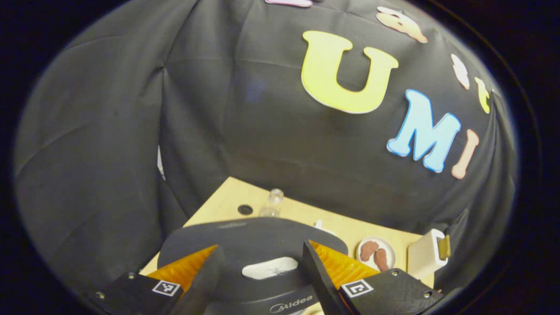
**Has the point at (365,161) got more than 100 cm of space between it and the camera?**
Nope

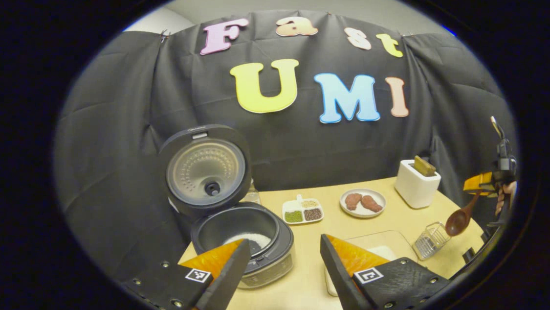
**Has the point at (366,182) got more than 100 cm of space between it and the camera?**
Nope

